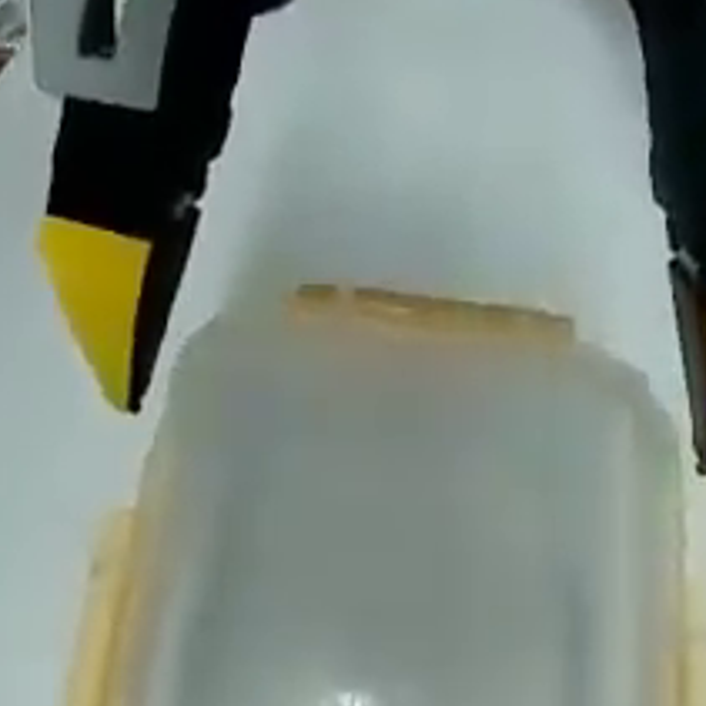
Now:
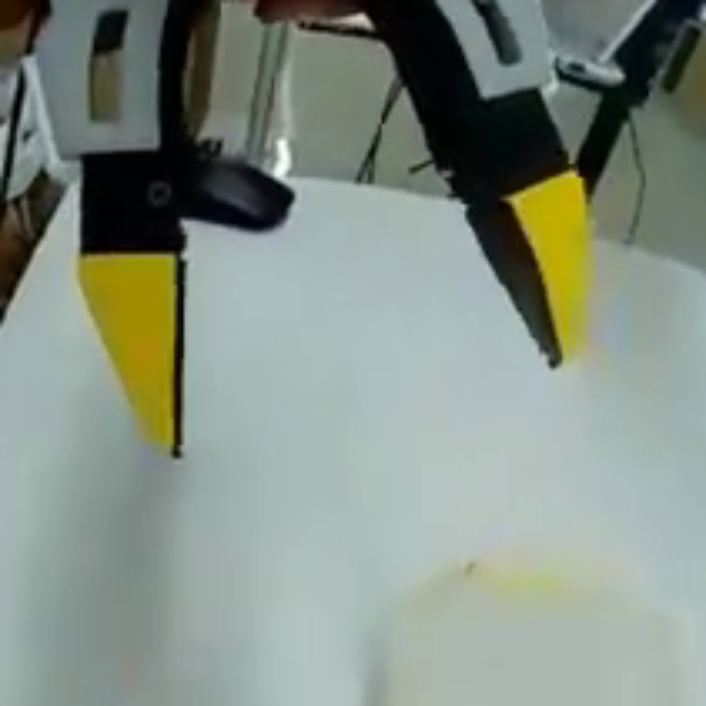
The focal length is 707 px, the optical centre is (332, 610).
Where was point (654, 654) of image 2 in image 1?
[692, 500]
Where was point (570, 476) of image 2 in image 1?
[599, 255]
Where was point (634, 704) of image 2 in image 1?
[644, 568]
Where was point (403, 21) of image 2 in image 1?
moved
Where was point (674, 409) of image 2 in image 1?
out of view
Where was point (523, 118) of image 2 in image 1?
moved
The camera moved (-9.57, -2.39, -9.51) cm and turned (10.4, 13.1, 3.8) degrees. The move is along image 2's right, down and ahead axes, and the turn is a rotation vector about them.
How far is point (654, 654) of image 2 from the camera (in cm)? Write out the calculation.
Match in image 1: (692, 500)
Lens distortion: too large to triangulate
Depth by eye ≈ 33.0 cm
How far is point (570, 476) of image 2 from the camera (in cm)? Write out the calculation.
Match in image 1: (599, 255)
Lens distortion: too large to triangulate
Depth by eye ≈ 37.7 cm
